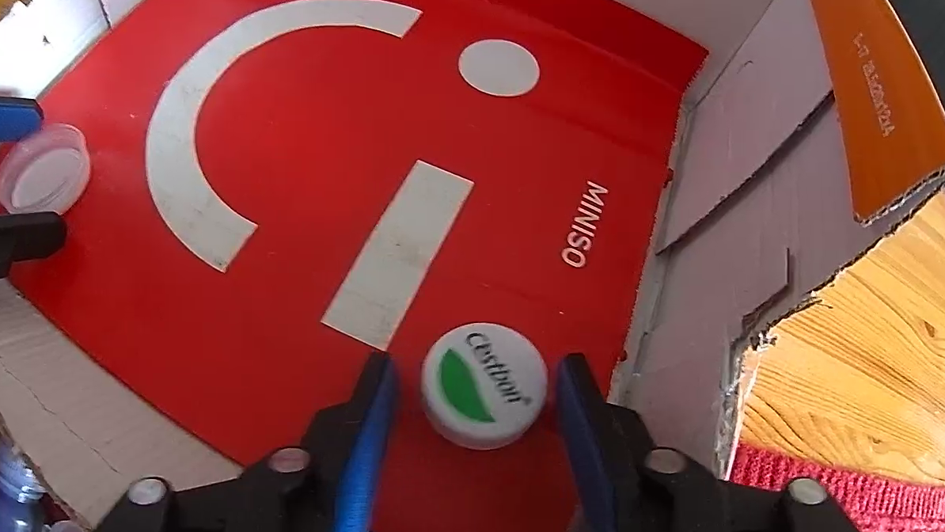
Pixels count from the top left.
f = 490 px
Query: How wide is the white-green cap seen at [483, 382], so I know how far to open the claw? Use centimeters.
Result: I'd estimate 3 cm.
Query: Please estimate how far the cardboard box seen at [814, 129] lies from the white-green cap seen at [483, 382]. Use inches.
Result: Roughly 4 in in a straight line.
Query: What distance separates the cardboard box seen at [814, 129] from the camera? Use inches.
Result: Its depth is about 4 in.
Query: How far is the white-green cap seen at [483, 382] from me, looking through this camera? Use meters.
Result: Close to 0.11 m.
